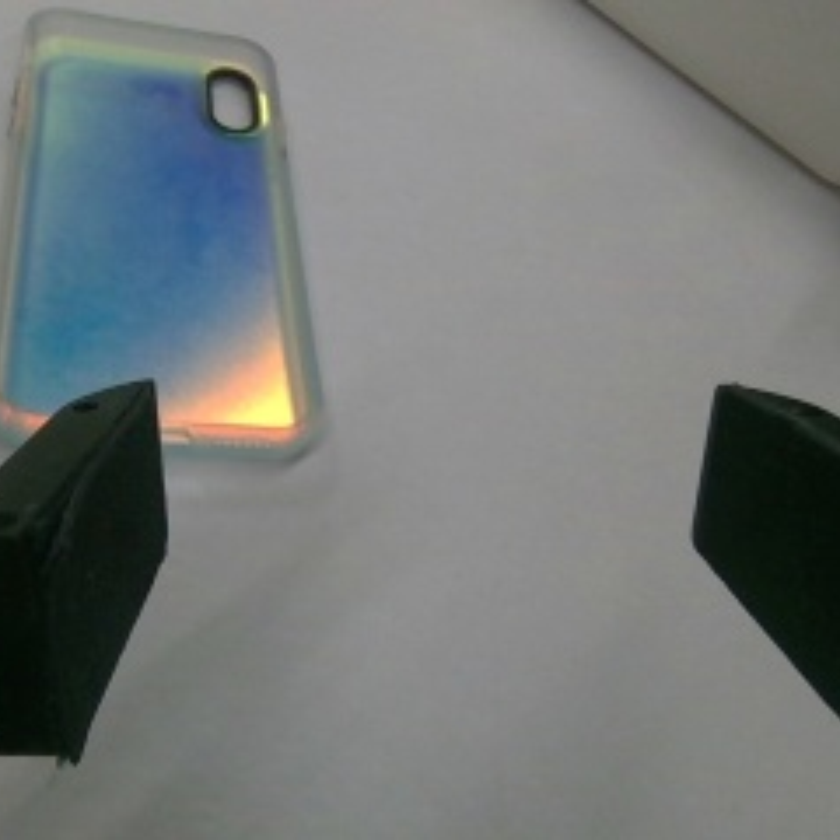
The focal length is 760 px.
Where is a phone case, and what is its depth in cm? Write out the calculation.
Pixel: (148, 288)
Edge pixels: (9, 220), (295, 249)
Apparent size = √((295 - 9)² + (249 - 220)²) = 287 px
Physical size ≈ 7.4 cm
Distance from the camera = focal length · physical size / apparent size = 760 · 7.4 / 287 = 19.6 cm
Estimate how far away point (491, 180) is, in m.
0.259
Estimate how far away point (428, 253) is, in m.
0.229
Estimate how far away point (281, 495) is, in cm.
17.1
